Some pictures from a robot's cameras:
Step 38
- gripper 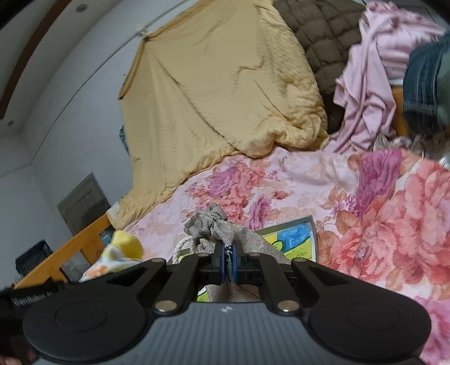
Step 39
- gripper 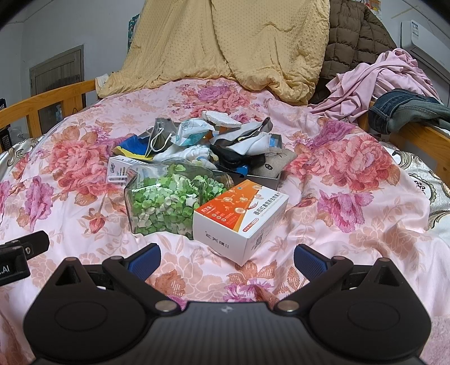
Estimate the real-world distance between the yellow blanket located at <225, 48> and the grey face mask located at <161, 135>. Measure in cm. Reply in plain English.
My estimate is 77.3 centimetres.
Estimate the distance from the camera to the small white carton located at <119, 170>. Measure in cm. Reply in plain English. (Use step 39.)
Roughly 33.9 centimetres.
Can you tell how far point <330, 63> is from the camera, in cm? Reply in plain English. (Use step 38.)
Point <330, 63> sits about 52.3 centimetres away.
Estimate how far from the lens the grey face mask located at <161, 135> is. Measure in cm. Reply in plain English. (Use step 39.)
I'd estimate 41.9 centimetres.
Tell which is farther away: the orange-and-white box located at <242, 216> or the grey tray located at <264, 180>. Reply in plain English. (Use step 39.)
The grey tray is the farther one.
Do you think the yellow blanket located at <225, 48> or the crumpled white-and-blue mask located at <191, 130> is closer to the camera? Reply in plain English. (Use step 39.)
The crumpled white-and-blue mask, by the look of it.
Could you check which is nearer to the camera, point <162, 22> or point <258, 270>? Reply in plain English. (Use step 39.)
Point <258, 270> is closer to the camera.
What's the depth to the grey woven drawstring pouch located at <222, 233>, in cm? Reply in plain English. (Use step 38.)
14.0 centimetres from the camera.
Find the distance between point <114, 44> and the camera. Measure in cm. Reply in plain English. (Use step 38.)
About 110.6 centimetres from the camera.
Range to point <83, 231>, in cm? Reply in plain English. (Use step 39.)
Point <83, 231> sits about 22.3 centimetres away.
